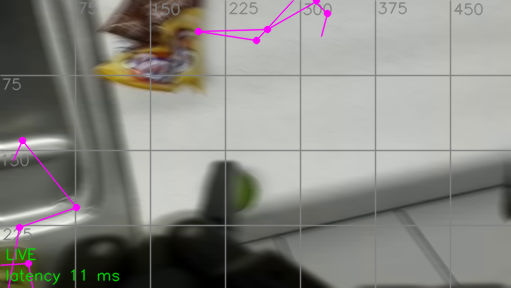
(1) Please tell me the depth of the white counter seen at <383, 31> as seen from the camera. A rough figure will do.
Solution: 60 centimeters
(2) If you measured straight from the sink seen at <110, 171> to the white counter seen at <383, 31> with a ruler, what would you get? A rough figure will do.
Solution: 38 centimeters
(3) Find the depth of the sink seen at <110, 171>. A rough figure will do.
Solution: 62 centimeters
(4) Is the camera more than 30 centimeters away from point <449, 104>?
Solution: Yes
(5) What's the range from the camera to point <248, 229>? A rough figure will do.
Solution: 73 centimeters
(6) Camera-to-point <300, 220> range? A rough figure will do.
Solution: 75 centimeters
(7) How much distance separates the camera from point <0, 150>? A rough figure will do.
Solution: 69 centimeters
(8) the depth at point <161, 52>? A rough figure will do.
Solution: 50 centimeters
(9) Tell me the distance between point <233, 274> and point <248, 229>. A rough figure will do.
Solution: 65 centimeters
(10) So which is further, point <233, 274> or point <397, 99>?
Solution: Point <397, 99>
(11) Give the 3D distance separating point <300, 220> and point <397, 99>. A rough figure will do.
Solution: 23 centimeters
